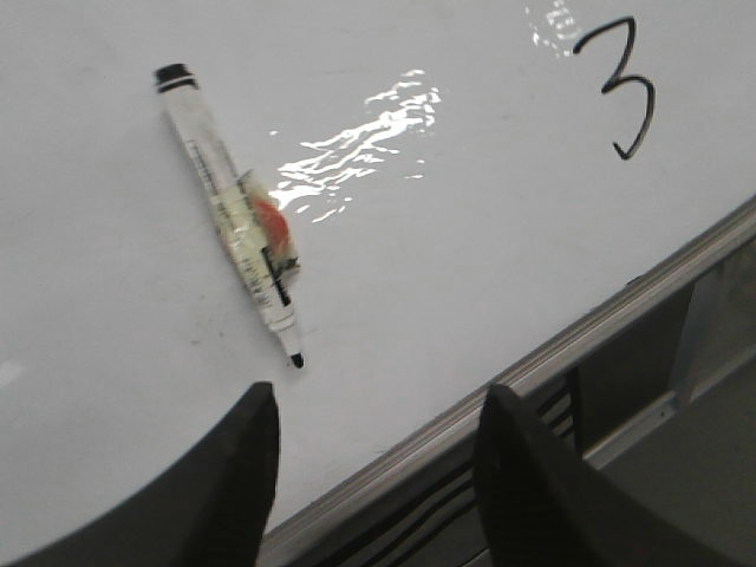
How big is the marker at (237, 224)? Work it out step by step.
Physical size ≈ 13.6 cm
Edges: (166, 66), (301, 366)
Apparent size = √((301 - 166)² + (366 - 66)²) = 329 px
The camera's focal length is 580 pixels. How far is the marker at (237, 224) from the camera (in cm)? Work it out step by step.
Depth = focal length · physical size / apparent size = 580 · 13.6 / 329 = 24.0 cm
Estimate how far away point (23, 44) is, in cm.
23.2
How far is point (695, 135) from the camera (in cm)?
31.0
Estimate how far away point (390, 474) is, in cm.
30.3
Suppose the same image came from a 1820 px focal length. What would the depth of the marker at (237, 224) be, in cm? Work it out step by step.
Depth = focal length · physical size / apparent size = 1820 · 13.6 / 329 = 75.2 cm
